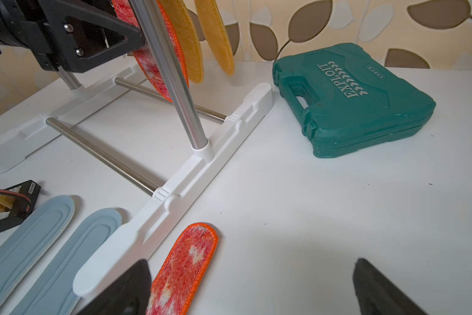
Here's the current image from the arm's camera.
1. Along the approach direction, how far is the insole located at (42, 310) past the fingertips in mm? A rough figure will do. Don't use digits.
seventy-one millimetres
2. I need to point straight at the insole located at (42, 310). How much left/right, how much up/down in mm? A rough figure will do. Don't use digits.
two hundred thirty-eight millimetres left; one hundred sixty-three millimetres down
